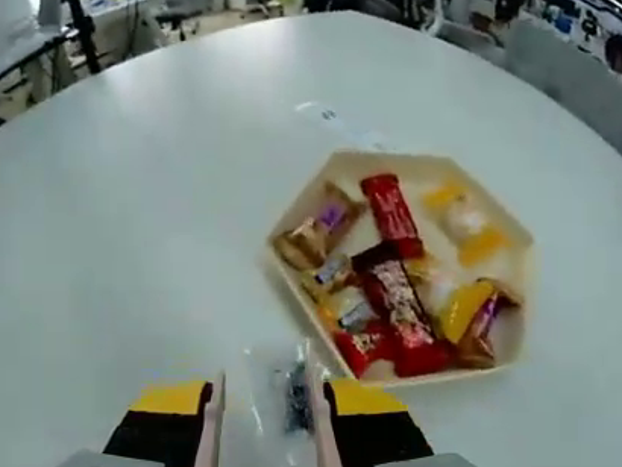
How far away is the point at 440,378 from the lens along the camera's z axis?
0.531 ft

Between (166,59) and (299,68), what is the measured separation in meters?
0.283

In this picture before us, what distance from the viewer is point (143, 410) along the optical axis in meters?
0.069

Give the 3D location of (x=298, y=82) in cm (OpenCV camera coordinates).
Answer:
(-1.4, -22.7, 44.6)

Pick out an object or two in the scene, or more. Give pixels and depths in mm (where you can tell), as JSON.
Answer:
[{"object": "clear packet", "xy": [285, 393]}, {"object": "tray", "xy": [293, 288], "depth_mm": 193}]

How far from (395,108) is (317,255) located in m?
0.289

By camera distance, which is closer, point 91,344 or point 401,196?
point 91,344

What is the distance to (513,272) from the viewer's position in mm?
228

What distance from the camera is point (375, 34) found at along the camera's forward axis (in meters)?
0.672

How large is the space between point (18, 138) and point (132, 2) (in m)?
1.762

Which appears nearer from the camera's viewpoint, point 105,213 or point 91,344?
point 91,344

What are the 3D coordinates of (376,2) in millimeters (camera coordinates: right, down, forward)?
(523, -1616, 1802)

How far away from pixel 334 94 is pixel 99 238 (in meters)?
0.352

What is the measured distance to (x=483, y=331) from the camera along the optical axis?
18.1cm

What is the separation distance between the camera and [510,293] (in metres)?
0.199

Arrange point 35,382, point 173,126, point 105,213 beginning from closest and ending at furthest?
point 35,382 → point 105,213 → point 173,126

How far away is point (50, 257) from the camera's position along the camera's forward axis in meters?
0.225

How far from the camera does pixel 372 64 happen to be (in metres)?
0.519
